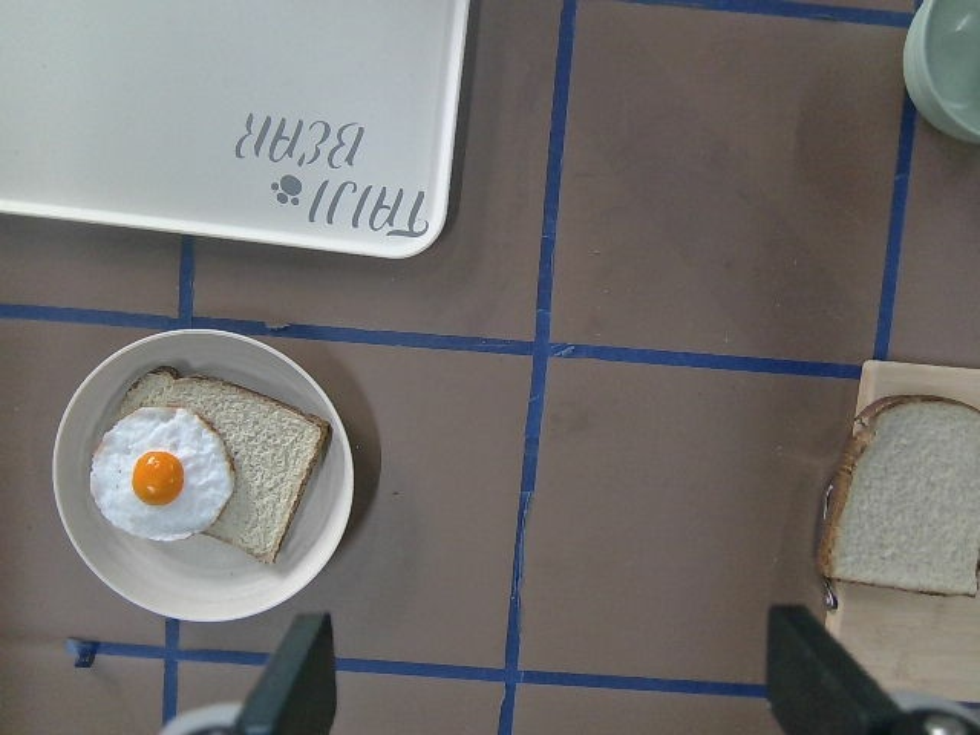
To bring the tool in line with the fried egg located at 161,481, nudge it left.
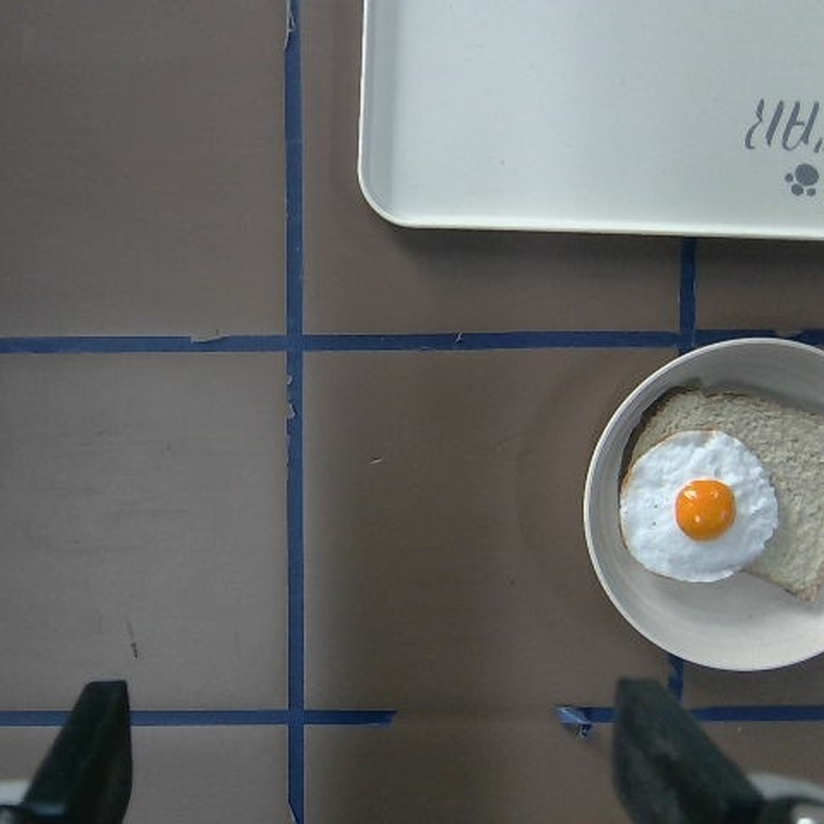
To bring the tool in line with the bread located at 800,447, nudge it right.
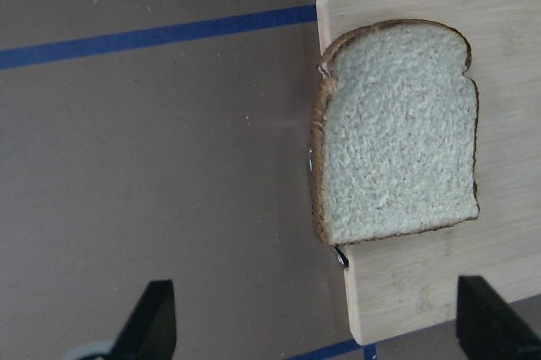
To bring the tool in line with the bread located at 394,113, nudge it right.
